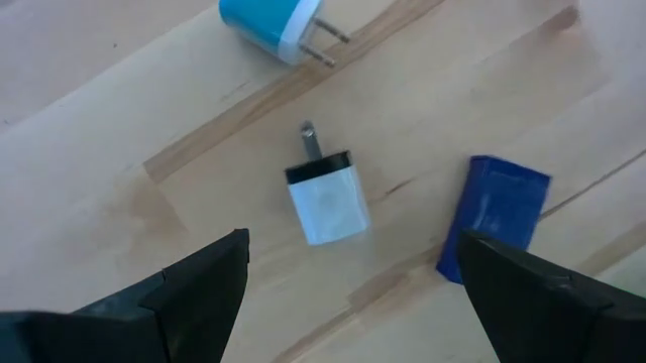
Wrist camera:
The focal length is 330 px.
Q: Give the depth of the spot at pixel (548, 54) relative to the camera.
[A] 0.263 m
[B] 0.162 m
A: B
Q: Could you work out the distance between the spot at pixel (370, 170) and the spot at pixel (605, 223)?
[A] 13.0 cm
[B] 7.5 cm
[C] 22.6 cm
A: A
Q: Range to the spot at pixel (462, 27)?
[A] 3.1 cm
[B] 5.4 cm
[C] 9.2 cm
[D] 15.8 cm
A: D
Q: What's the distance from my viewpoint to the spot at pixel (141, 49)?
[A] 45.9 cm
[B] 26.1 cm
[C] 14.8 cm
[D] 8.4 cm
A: C
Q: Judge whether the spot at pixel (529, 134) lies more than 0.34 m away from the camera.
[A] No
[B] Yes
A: A
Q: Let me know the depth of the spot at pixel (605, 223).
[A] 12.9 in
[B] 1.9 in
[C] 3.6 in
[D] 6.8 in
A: D
